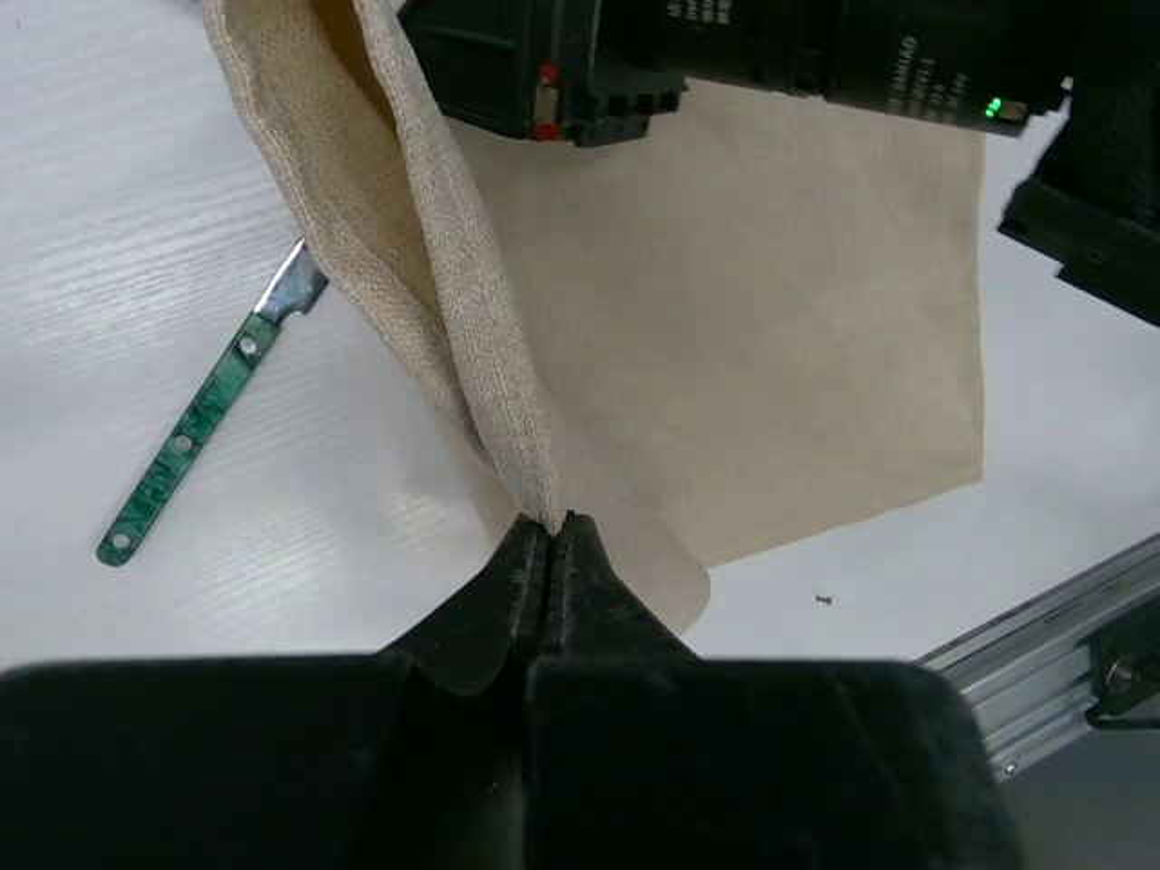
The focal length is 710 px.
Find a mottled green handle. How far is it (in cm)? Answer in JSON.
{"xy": [256, 336], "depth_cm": 27.3}
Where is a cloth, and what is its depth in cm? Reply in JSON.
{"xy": [711, 352], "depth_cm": 33.4}
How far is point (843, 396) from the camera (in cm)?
36.3
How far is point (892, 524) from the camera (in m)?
0.397
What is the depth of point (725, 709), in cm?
3.2
